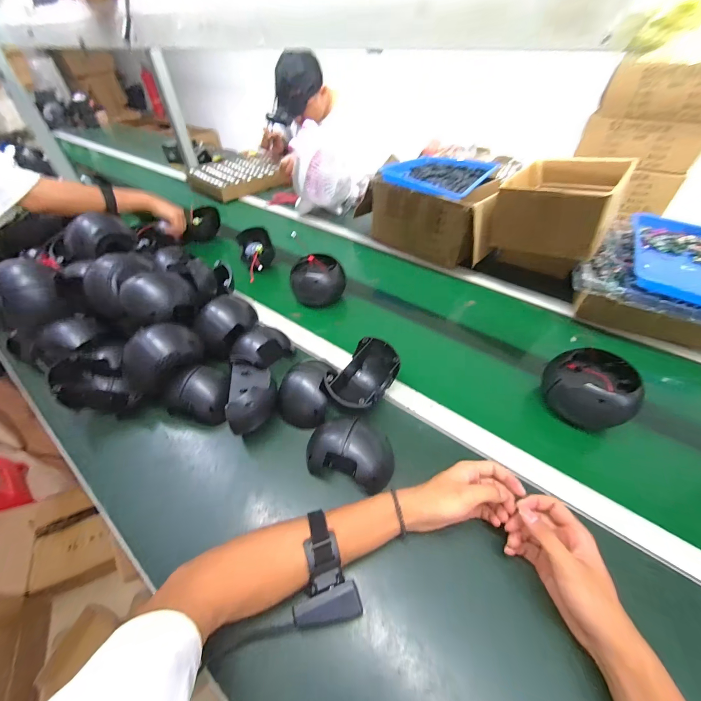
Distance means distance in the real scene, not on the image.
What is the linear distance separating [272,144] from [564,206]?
1.201 metres

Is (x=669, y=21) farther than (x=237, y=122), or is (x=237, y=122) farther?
(x=237, y=122)

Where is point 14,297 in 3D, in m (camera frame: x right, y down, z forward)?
(-0.593, -0.093, 0.543)

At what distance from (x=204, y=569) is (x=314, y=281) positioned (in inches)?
21.42

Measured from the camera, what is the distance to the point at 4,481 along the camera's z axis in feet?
3.748

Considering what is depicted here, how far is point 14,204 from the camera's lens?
2.061ft

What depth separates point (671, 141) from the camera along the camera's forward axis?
1340mm

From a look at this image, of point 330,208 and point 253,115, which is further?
point 253,115

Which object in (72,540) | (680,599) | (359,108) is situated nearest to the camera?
(680,599)

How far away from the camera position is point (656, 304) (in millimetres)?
620

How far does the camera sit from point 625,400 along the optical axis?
18.31 inches

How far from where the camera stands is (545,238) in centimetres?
70.2

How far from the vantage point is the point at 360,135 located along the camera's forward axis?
211.0cm

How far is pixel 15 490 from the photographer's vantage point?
3.810 feet

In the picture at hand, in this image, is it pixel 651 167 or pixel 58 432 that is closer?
pixel 58 432

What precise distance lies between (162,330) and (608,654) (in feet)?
2.289

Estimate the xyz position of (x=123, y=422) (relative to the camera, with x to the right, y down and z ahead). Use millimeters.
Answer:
(-389, 123, 528)

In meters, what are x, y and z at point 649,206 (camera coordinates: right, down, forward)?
(1.444, -0.694, 1.488)

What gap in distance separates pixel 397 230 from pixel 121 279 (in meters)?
0.700

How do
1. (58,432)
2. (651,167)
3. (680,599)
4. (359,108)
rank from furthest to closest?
(359,108) > (651,167) > (58,432) > (680,599)

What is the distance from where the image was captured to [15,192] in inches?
24.46

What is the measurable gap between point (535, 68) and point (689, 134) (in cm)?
79.6

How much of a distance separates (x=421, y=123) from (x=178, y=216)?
6.242 feet
